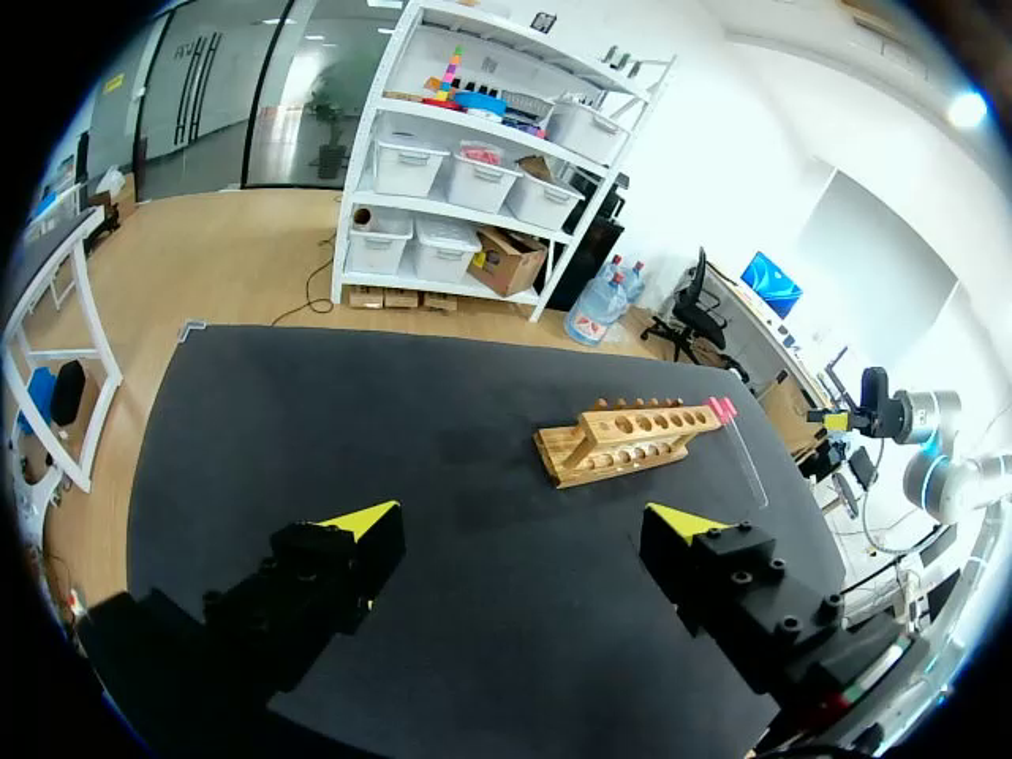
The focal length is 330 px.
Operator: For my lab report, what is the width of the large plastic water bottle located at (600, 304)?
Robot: 25.3 cm
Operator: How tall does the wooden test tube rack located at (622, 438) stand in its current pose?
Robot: 8.4 cm
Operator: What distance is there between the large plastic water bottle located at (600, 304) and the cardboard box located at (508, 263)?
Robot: 59.6 cm
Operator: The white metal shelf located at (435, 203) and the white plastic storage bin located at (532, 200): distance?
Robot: 43.7 cm
